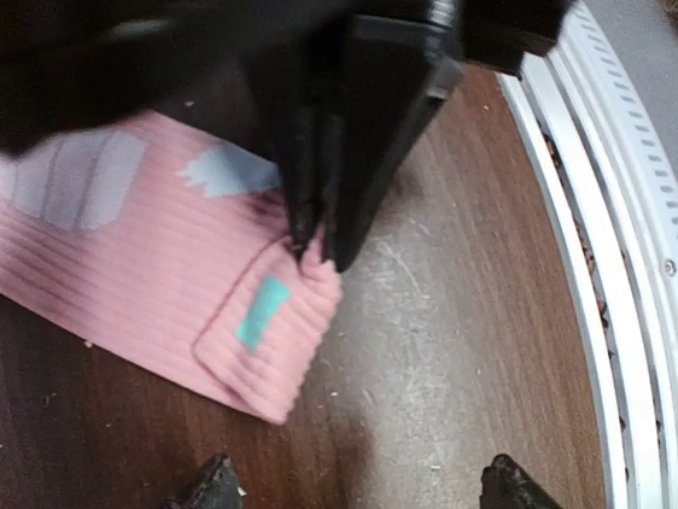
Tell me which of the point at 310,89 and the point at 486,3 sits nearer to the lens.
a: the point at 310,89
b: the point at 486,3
b: the point at 486,3
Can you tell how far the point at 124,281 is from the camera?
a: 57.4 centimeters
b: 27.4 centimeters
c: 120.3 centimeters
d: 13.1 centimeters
d: 13.1 centimeters
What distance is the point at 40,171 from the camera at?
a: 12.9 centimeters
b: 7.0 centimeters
a: 12.9 centimeters
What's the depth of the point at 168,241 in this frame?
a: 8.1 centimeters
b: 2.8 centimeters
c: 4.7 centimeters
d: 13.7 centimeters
d: 13.7 centimeters
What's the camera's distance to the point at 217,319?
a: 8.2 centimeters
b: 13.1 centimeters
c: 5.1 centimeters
b: 13.1 centimeters
